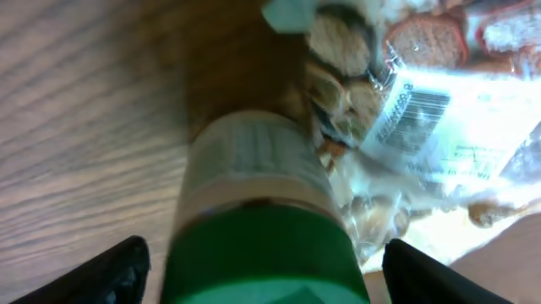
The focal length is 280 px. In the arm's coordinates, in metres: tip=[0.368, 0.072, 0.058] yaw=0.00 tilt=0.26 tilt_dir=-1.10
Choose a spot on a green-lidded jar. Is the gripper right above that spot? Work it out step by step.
Green-lidded jar: pixel (262, 249)
Spot straight below the gripper: (254, 144)
Offset right in the picture ≈ -0.003 m
Offset up in the picture ≈ 0.027 m (measured in the arm's xy plane; from this camera angle, the point appears below the landing spot)
Picture right, in the arm's axes = (cos(yaw), sin(yaw)) = (cos(0.00), sin(0.00)) = (1.000, 0.000)
Picture up, in the arm's axes = (-sin(yaw), cos(yaw)) = (0.000, 1.000)
Move = offset right * picture right + offset up * picture up = -0.003 * (1.000, 0.000) + 0.027 * (0.000, 1.000) = (-0.003, 0.027) m
Target = tip + move = (0.368, 0.072) + (-0.003, 0.027) = (0.365, 0.099) m
Distance to move = sqrt((-0.003)^2 + 0.027^2) = 0.027 m
Lined up (within 0.02 m)? 0.027 >= 0.02, so no
